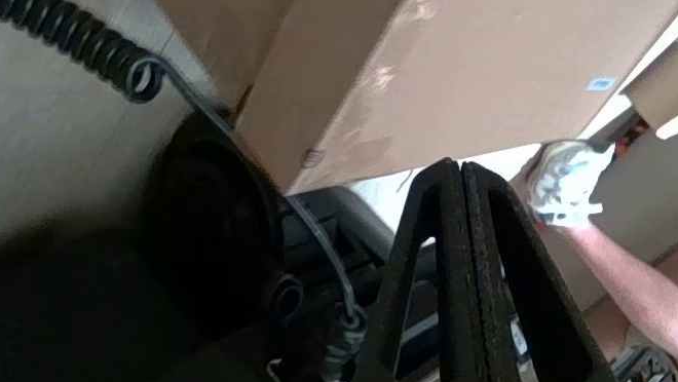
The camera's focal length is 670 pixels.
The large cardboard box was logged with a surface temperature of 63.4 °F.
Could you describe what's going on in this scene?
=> A black gripper points toward a large brown cardboard box, with dark equipment and a partly coiled cable on the left. On the right, a person's bare forearm reaches in, with something whitish around the hand. The view is tilted and somewhat blurry.
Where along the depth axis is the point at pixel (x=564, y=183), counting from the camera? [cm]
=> 103.3 centimetres.
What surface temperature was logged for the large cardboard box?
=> The large cardboard box was logged at 63.4 °F.
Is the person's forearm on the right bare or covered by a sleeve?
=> Bare
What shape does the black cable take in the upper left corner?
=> Coiled, like a spring
